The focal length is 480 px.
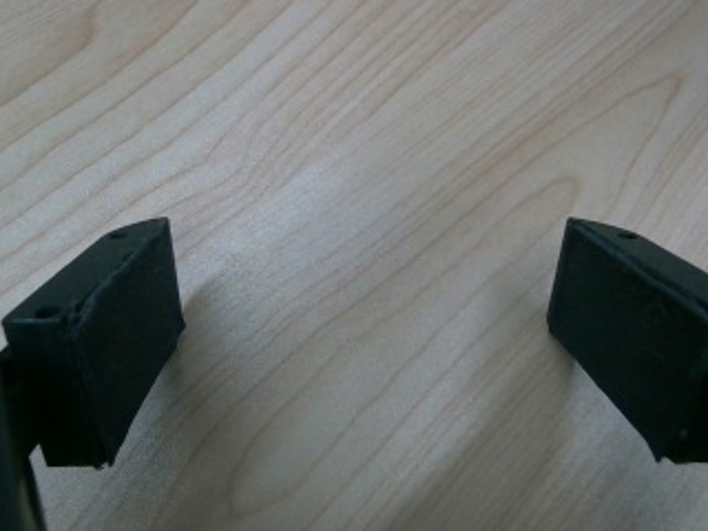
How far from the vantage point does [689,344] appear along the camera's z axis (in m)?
0.07

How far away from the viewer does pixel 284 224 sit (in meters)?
0.12

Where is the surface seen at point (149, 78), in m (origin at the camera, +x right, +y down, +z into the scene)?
(-0.057, -0.052, 0.130)

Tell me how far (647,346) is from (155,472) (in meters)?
0.09

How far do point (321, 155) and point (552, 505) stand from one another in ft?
0.31

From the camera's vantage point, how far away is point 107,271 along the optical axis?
2.75 inches

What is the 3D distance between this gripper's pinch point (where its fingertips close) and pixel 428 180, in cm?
2.9

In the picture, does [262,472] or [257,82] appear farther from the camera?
[257,82]

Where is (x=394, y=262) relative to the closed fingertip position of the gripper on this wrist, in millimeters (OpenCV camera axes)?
(9, 4, 5)

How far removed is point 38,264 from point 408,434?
9.1 cm

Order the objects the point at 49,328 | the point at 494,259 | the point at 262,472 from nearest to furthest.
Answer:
the point at 49,328, the point at 262,472, the point at 494,259

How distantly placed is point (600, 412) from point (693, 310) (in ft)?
0.13

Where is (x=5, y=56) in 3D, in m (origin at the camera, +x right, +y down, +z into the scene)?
(-0.098, -0.059, 0.130)

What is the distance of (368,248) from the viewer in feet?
0.37

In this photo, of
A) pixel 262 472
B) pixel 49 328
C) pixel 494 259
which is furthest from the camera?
pixel 494 259

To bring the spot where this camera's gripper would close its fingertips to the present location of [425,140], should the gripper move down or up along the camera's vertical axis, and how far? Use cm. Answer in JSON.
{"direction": "up", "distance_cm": 2.8}

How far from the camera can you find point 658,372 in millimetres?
78

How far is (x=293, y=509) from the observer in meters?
0.09

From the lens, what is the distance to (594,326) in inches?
3.61

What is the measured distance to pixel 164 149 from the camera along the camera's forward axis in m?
0.12

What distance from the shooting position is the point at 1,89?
0.13 metres

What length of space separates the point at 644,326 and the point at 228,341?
0.08 m

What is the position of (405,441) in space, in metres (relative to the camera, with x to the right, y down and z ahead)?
(0.011, 0.036, 0.098)

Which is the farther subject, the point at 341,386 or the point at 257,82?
the point at 257,82

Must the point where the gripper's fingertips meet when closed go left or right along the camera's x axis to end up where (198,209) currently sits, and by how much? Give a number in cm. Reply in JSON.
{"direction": "left", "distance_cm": 3.9}

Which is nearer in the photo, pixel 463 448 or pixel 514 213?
pixel 463 448

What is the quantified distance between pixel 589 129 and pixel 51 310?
0.432 feet
